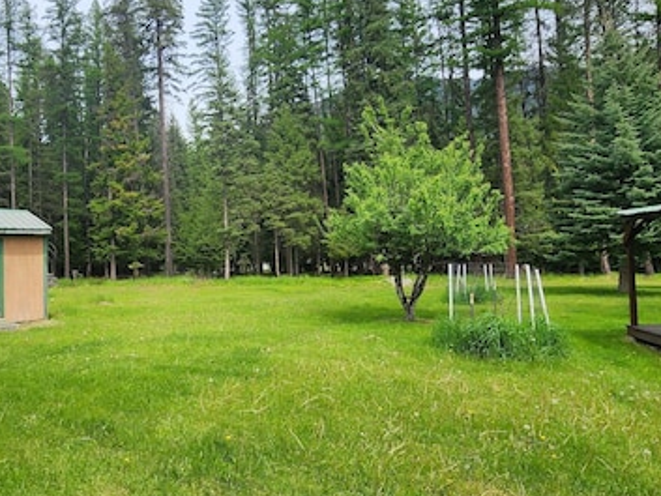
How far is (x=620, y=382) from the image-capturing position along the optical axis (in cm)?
603

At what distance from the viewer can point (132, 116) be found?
1099 inches

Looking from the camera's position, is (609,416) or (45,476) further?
(609,416)

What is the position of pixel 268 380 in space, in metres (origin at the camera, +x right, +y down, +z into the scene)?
(-0.65, 1.34, 5.57)

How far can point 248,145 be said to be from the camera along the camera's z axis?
91.9 feet

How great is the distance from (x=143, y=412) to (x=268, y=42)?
29.7 meters

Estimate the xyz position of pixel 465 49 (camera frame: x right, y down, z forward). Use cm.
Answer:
(468, -718, 2100)

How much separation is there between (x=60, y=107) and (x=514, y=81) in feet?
83.2

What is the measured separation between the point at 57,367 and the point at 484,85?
2820 cm

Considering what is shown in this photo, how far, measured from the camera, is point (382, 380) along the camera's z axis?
574 cm

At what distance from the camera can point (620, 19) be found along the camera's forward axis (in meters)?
29.6

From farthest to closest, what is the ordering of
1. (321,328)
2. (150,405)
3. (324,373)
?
1. (321,328)
2. (324,373)
3. (150,405)

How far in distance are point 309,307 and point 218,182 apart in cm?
1664

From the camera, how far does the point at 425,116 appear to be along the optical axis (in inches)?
1241

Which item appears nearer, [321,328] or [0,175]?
[321,328]

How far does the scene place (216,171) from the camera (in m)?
27.7

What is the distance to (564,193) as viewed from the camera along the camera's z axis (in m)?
17.6

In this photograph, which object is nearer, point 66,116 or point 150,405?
point 150,405

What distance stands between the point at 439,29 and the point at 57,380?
3209 centimetres

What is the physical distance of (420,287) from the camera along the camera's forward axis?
34.5 feet

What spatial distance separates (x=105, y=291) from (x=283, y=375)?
15553mm

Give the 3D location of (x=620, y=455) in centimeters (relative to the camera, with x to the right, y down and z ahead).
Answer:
(180, 132, 395)

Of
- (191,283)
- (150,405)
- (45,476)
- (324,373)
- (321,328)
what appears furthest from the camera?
(191,283)
